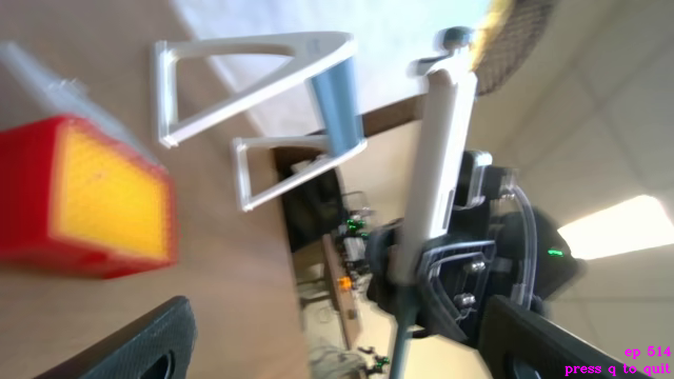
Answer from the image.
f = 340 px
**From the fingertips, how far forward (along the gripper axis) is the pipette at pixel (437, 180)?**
Roughly 0.143 m.

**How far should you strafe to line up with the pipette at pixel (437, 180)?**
0.064 m right.

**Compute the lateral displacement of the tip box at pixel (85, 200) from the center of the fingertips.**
0.166 m left.

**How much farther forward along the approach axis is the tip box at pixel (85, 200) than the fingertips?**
Roughly 0.113 m.

